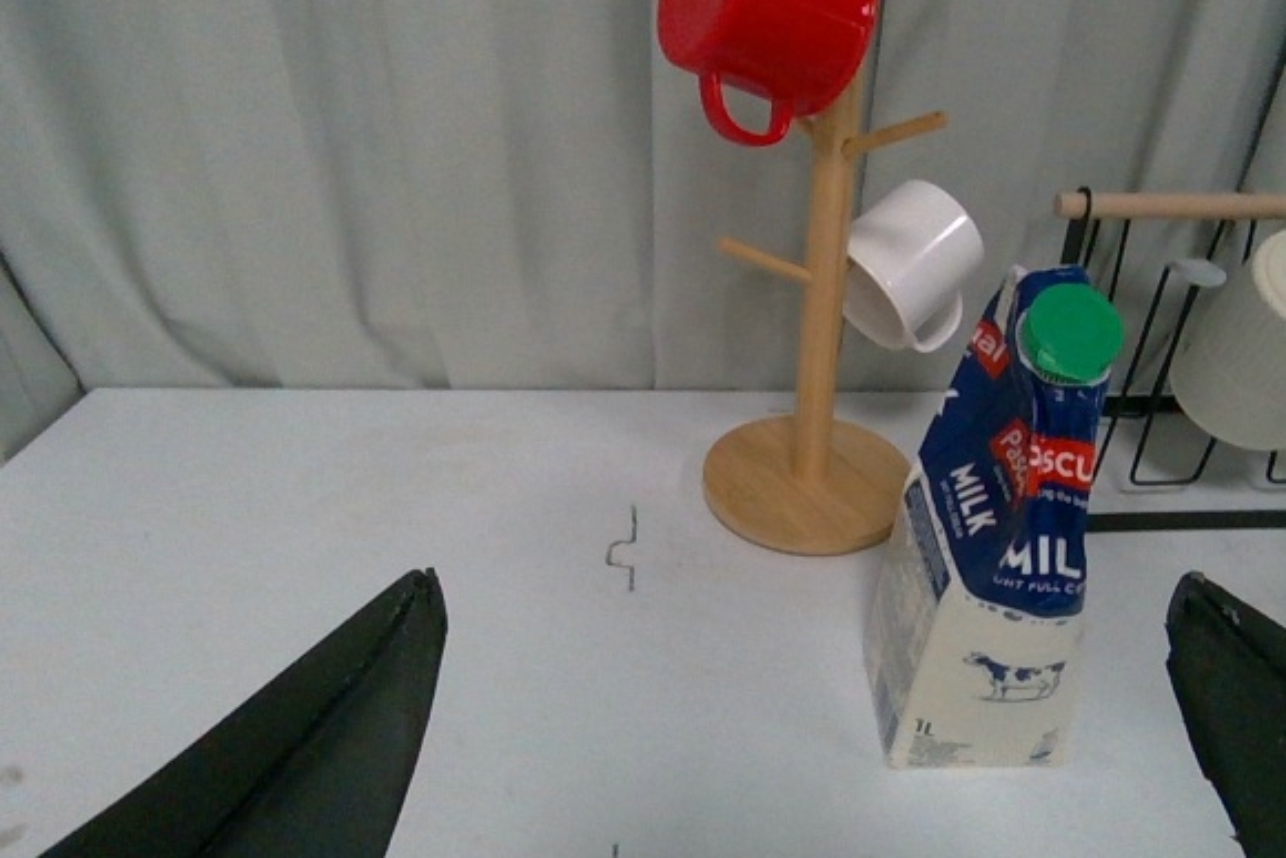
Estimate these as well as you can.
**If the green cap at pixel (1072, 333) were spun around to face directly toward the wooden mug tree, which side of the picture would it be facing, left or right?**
left

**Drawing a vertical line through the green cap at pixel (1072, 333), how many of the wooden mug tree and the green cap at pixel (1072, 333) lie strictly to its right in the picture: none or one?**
none

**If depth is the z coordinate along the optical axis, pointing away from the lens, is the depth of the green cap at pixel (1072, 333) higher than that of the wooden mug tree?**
no

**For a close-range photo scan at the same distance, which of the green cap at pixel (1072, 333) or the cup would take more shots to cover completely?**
the cup

